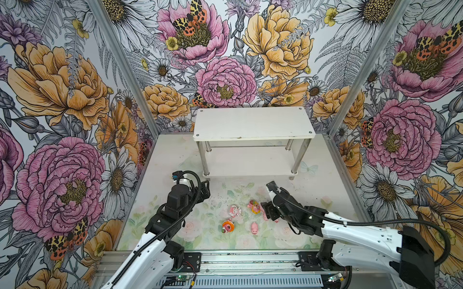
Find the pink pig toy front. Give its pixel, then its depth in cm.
(254, 228), 82.3 cm
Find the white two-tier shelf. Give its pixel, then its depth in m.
(266, 141), 1.170 m
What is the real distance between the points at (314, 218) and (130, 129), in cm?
94.9
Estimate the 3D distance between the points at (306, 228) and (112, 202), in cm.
81.6
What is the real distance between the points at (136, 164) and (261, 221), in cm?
74.5
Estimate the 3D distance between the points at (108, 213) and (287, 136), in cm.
83.3
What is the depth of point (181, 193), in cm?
57.4
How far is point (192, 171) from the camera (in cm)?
63.5
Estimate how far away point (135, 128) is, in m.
1.013
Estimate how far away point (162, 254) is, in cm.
63.3
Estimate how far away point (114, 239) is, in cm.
84.1
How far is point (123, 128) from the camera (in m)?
0.901
